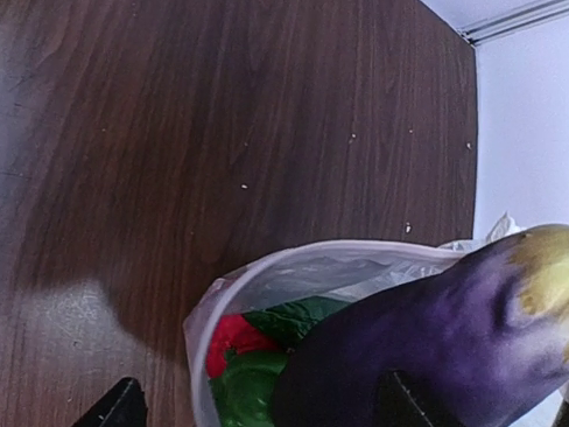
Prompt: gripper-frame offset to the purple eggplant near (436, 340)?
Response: Estimate: 0.046 metres to the right, 0.013 metres up and 0.005 metres forward.

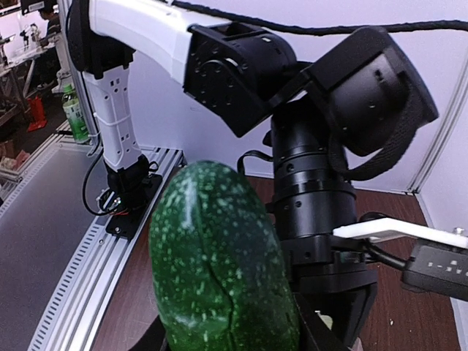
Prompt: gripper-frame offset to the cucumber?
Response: Estimate: 0.006 metres to the left, 0.043 metres up and 0.020 metres back.

